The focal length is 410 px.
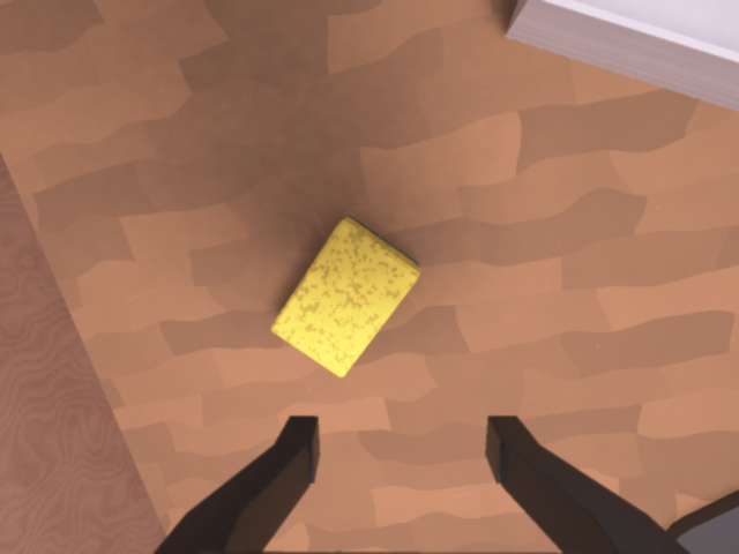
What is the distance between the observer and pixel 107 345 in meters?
0.313

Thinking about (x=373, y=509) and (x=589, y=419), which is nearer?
(x=589, y=419)

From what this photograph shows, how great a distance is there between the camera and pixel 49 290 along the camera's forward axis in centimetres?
60.5

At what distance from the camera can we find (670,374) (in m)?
0.262

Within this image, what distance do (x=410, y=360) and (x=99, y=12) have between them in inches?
11.65

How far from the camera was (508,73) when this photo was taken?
229 mm

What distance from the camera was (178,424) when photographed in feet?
1.066

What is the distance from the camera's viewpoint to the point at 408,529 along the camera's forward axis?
0.323 m

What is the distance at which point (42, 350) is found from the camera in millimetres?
579

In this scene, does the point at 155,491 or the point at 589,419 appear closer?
the point at 589,419

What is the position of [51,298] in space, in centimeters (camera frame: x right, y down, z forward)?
(-47.6, 3.2, 60.7)

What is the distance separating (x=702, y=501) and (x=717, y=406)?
0.075 m

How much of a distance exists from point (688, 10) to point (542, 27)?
83 mm

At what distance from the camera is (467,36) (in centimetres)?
22.6

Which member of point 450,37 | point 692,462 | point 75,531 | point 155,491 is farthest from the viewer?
point 75,531

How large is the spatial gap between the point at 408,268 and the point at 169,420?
23.5 centimetres

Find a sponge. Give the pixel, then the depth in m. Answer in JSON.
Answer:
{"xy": [345, 296], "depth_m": 0.250}

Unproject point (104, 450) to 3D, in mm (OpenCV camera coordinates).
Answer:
(-421, 276, 645)
